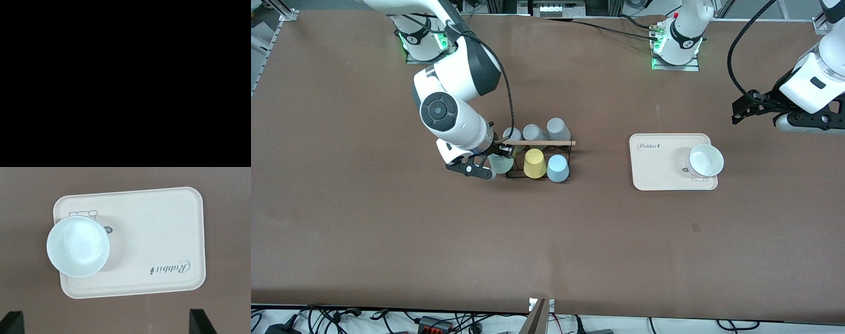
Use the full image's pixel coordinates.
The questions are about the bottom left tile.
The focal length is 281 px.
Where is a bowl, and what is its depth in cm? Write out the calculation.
Pixel: (78, 246)
Edge pixels: (46, 246), (109, 246)
Size in pixels = 109 - 46 = 63 px
Actual size ~ 11.9 cm
Distance = focal length * actual size / size in pixels = 281 * 11.9 / 63 = 53.1 cm
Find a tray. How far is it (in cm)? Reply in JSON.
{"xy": [167, 243], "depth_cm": 58.6}
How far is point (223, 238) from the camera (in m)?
0.587
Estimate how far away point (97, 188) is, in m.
0.573
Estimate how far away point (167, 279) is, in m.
0.595
